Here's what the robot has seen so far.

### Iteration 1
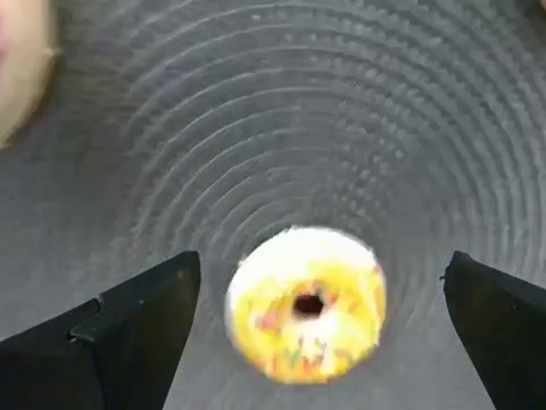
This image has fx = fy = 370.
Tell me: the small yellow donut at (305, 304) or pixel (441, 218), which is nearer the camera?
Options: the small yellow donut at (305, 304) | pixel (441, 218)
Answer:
the small yellow donut at (305, 304)
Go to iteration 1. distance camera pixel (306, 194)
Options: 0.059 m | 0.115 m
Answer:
0.115 m
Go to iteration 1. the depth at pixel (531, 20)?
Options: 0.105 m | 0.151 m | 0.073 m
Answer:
0.105 m

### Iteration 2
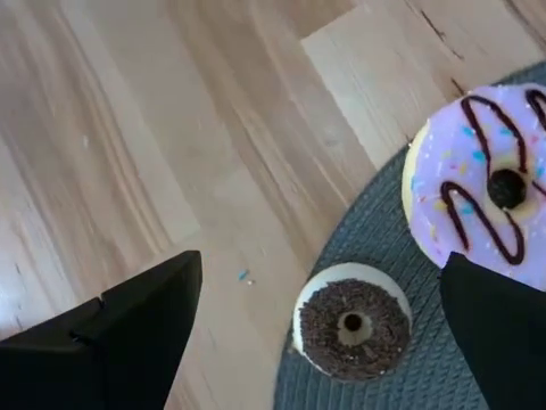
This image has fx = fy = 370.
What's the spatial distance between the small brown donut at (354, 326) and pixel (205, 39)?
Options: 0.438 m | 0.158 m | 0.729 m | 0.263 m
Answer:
0.158 m
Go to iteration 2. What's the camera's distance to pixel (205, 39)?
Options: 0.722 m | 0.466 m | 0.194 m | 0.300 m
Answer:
0.194 m
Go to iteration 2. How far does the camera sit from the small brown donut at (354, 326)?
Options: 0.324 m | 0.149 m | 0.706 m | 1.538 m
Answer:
0.149 m
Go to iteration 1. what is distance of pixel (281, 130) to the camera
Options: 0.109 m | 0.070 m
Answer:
0.109 m
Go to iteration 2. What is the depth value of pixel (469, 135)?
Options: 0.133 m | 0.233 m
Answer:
0.133 m
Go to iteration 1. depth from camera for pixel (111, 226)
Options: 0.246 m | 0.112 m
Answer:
0.112 m
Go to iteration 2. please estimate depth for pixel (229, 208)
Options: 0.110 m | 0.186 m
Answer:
0.186 m
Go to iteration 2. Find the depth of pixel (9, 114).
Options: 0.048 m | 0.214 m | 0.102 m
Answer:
0.214 m
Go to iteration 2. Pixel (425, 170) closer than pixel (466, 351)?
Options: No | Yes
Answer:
No
